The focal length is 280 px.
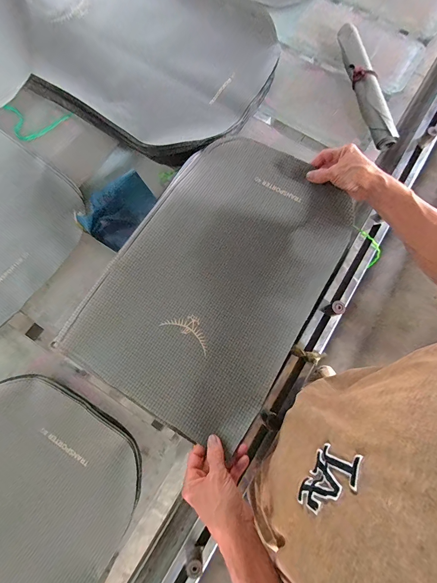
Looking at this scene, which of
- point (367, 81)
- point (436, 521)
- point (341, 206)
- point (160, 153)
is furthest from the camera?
point (367, 81)

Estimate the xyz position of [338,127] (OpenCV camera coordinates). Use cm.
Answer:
(28.0, -38.4, 65.8)

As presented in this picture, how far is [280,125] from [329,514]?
2.450ft

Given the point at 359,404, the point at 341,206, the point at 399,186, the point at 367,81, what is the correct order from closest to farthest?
the point at 359,404 → the point at 399,186 → the point at 341,206 → the point at 367,81

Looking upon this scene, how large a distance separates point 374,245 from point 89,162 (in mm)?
636

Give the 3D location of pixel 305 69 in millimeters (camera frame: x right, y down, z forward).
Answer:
(218, -558, 707)

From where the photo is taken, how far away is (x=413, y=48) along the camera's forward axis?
2.330 feet

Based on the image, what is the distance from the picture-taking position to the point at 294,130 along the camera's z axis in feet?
2.230

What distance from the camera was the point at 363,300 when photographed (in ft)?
4.331

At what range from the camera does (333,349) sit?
1.237m

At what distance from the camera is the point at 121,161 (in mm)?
641

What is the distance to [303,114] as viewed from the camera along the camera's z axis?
0.674 m

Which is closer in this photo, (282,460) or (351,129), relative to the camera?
(282,460)

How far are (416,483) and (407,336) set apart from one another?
1.279 meters

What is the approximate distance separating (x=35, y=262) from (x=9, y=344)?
0.162 meters

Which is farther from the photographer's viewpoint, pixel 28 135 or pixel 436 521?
pixel 28 135

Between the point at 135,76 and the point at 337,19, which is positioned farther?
the point at 337,19

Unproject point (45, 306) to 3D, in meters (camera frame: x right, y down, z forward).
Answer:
(-0.336, 0.029, 0.545)

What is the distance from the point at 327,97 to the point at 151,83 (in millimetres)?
415

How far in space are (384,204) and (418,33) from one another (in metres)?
0.672

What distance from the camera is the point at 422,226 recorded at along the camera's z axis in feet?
1.336

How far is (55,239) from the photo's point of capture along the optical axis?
57.7cm

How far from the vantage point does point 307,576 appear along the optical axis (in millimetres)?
216
